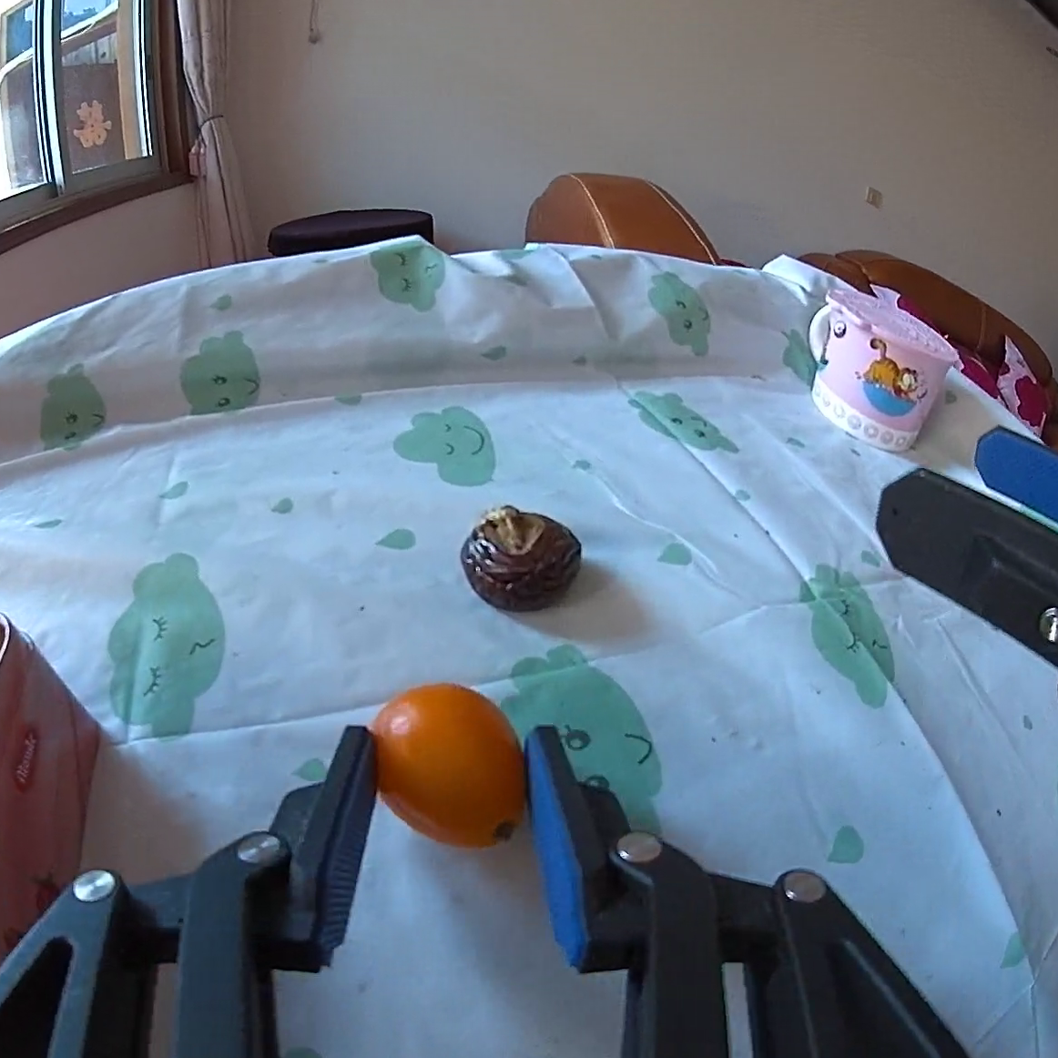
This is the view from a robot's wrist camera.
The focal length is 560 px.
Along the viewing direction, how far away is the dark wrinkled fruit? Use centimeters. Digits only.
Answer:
16.7
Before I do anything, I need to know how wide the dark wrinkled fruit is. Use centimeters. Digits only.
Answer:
3.5
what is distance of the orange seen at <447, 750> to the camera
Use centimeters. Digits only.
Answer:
11.1
